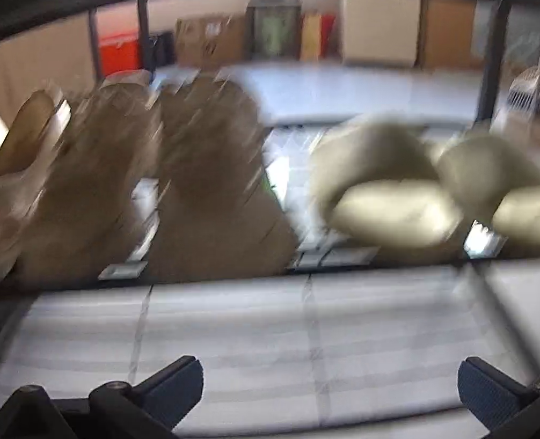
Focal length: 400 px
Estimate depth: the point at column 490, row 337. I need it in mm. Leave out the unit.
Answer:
462
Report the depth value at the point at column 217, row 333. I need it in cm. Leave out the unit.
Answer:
51.4
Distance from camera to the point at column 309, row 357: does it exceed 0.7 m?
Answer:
no
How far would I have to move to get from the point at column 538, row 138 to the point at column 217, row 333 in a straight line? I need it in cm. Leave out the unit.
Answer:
120.0
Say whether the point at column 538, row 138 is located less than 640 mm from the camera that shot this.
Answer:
no
